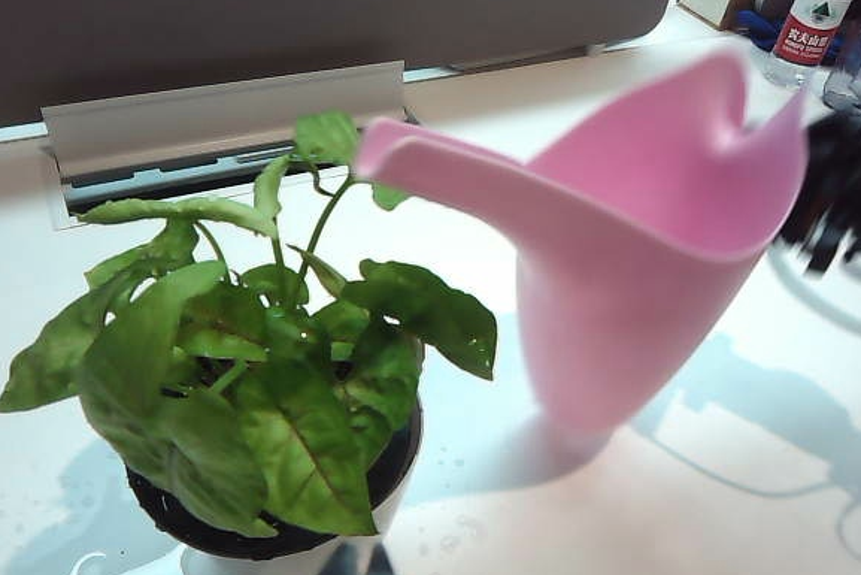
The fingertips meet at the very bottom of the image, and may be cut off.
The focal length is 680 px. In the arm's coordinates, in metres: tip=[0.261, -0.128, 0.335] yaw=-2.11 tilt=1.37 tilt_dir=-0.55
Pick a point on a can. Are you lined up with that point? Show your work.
Can: pixel (640, 268)
Where the gripper would land if lowered vertically: below the image
Gap right in the image ≈ 0.113 m
Gap up in the image ≈ 0.208 m
Image right, in the arm's axes = (cos(yaw), sin(yaw)) = (cos(-2.11), sin(-2.11)) = (-0.513, -0.858)
Image up, in the arm's axes = (-sin(yaw), cos(yaw)) = (0.858, -0.513)
Move = gap right * image right + gap up * image up = 0.113 * (-0.513, -0.858) + 0.208 * (0.858, -0.513) = (0.120, -0.204) m
Goal = tip + move = (0.261, -0.128) + (0.120, -0.204) = (0.381, -0.332) m
Distance to move = sqrt(0.120^2 + (-0.204)^2) = 0.237 m
Lined up (within 0.02 m)? 0.237 >= 0.02, so no
